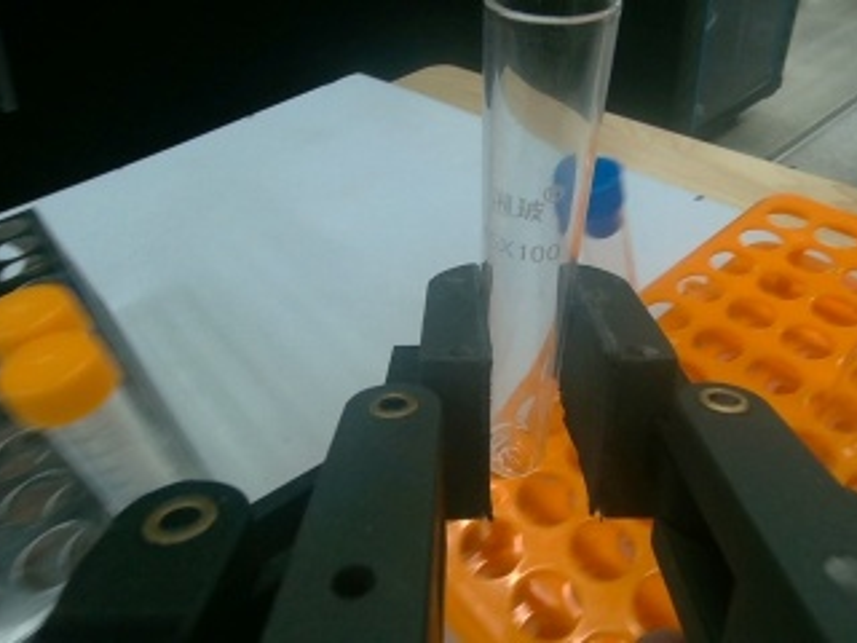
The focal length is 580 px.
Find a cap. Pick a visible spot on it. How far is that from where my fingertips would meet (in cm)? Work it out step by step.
Where the fingertips would meet: pixel (527, 355), depth ≈ 11.2 cm
Cap: pixel (57, 376), depth ≈ 12.4 cm
Forward = object depth - fingertip depth = 12.4 - 11.2 = 1.2 cm
Right of the fingertips ≈ -9.9 cm
Down from the fingertips ≈ 0.5 cm
Total distance = √(forward² + right² + down²) = √(1.2² + (-9.9)² + 0.5²) = 10.0 cm
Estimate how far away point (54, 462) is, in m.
0.176
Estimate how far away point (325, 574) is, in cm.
4.8
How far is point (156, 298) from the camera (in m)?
0.353
